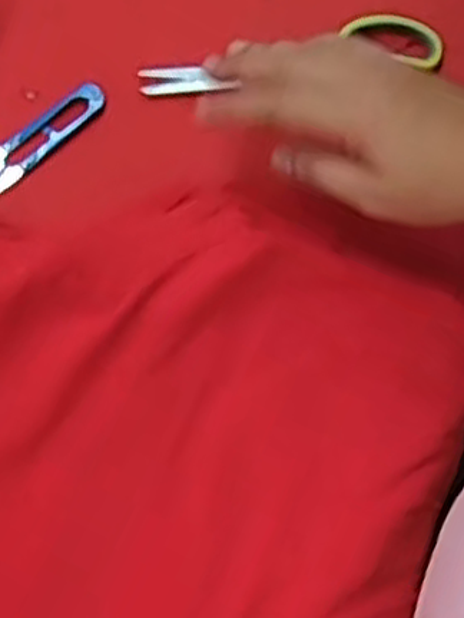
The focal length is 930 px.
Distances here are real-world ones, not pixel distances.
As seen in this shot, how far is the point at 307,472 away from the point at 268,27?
0.977 ft

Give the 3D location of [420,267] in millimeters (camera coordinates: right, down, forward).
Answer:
(111, -24, 553)

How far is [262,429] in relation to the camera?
0.519m

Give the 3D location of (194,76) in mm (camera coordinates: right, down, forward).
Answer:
(-24, -145, 600)

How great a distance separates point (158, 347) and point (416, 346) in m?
0.150

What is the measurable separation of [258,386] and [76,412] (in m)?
0.103

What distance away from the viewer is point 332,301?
53.5cm

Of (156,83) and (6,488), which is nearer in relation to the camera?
(6,488)

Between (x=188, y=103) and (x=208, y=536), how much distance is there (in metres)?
0.266

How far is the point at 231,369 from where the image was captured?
521mm

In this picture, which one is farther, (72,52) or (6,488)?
(72,52)

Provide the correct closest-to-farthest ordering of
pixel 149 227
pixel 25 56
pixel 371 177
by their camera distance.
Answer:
1. pixel 371 177
2. pixel 149 227
3. pixel 25 56

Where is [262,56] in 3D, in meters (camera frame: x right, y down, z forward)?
(0.017, -0.137, 0.525)

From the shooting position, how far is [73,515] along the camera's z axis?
501 mm

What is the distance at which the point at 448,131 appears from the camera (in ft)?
1.555

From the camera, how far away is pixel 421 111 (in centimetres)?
48.1

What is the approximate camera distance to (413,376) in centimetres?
53.9

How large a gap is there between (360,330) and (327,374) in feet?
0.106

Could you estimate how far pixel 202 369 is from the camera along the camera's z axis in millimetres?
519

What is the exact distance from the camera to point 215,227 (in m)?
0.529

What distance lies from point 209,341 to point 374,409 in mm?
102

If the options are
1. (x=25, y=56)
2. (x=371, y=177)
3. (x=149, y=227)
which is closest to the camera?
(x=371, y=177)

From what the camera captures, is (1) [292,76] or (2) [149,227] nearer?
(1) [292,76]
